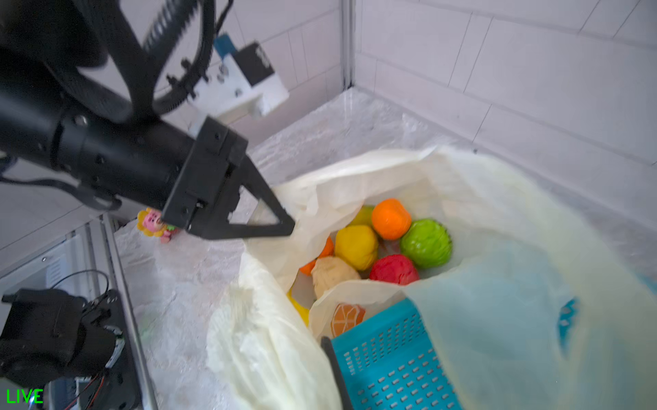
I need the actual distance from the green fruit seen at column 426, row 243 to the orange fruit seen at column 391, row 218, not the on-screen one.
Roughly 46 mm
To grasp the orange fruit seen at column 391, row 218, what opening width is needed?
Roughly 41 mm
